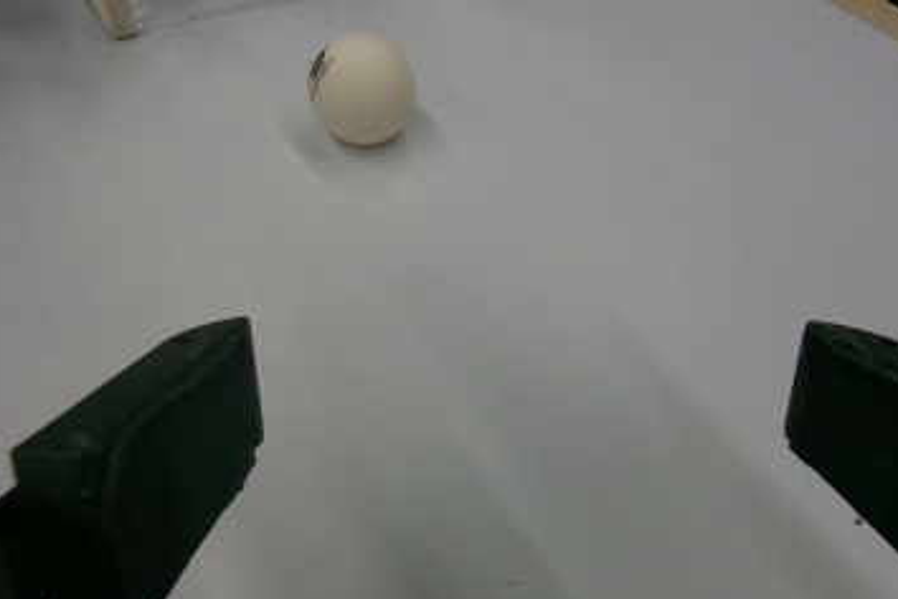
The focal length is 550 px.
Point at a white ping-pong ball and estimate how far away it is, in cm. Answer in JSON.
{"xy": [364, 87], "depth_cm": 19.4}
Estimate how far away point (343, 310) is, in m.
0.177
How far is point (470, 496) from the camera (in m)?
0.149
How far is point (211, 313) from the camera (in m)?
0.171
